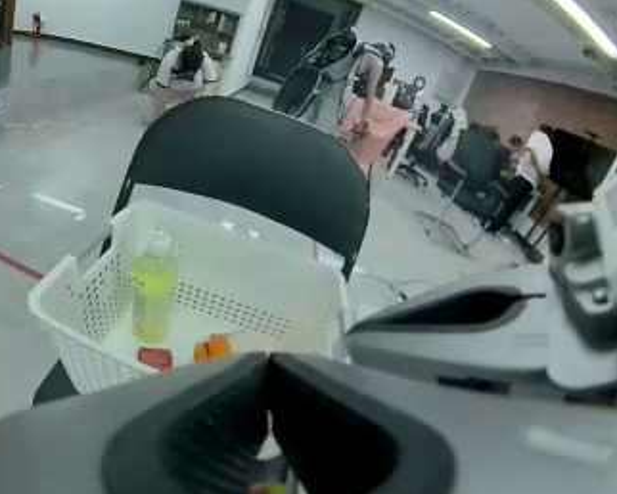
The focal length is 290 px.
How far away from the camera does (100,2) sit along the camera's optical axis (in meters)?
2.562

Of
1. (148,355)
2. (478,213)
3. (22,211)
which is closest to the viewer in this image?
(148,355)

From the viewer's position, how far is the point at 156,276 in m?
0.349

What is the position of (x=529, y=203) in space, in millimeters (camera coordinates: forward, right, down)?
(3821, 3310, -548)

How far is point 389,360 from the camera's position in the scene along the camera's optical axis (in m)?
0.140

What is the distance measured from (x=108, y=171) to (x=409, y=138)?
10.499ft

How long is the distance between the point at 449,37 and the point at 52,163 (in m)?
6.628

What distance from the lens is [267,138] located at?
47.0 cm

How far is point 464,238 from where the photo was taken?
9.502 ft

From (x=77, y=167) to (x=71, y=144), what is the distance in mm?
349

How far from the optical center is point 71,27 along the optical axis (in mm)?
2659

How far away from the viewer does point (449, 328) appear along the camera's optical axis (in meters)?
0.130

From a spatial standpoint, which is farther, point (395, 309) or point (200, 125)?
point (200, 125)

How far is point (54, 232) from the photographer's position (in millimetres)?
960

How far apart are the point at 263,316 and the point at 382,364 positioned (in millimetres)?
398

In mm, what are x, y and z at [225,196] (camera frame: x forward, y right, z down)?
(484, -145, -88)

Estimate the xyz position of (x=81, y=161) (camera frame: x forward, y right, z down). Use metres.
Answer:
(1.391, -1.388, -0.500)

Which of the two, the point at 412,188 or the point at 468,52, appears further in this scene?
the point at 468,52

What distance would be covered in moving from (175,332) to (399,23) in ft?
20.549

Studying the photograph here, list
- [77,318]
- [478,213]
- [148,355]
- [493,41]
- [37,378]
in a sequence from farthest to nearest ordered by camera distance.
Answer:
[493,41] > [478,213] > [37,378] > [148,355] > [77,318]

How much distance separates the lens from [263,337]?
1.791 feet

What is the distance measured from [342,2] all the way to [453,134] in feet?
12.019

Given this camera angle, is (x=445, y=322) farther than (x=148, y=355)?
No
